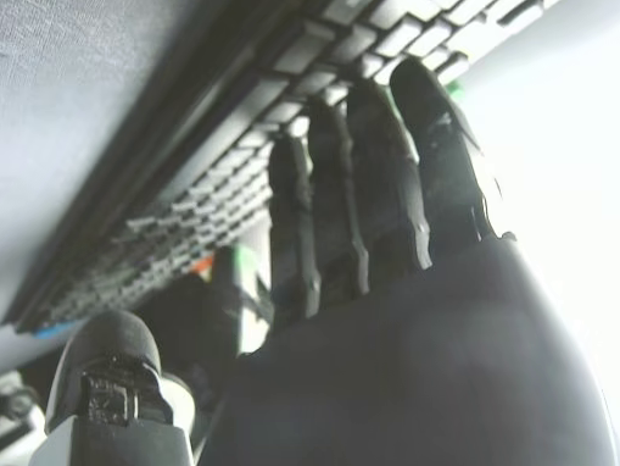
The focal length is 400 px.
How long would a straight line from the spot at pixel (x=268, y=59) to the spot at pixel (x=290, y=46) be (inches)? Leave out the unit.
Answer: 0.4
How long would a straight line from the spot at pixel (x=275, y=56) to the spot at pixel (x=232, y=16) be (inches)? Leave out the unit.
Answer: 0.7
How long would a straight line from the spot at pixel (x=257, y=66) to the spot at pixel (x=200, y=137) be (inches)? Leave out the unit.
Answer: 1.7
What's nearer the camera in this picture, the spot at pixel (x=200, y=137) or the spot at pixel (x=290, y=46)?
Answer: spot at pixel (x=290, y=46)
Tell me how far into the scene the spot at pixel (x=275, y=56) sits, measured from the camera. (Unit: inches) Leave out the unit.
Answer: 5.4
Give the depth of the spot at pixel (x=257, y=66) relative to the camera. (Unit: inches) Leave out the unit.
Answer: 5.6
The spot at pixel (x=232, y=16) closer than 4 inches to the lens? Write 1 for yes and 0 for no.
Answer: 0
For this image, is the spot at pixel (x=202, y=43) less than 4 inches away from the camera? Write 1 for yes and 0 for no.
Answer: 0
